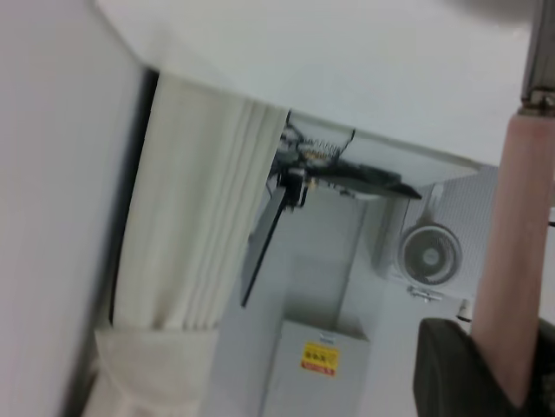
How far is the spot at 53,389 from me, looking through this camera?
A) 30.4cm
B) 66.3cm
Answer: B
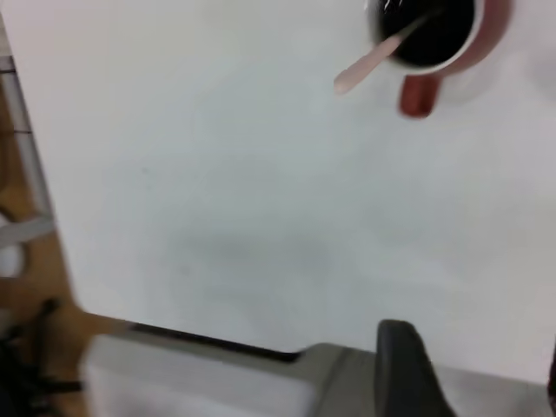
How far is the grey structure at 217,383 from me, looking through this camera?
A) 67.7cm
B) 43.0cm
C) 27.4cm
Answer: A
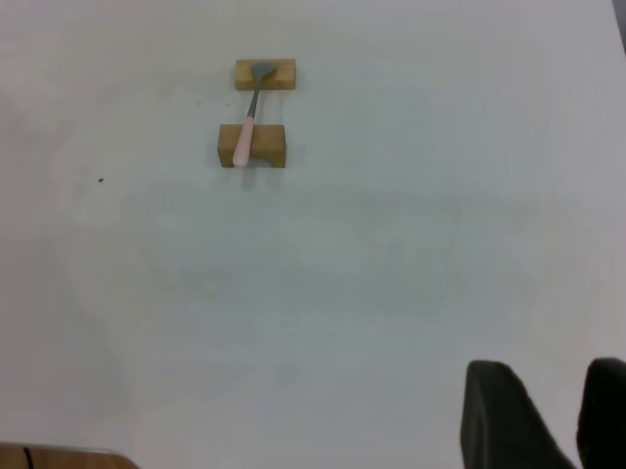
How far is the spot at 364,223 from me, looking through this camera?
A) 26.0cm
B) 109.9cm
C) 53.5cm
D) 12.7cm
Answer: C
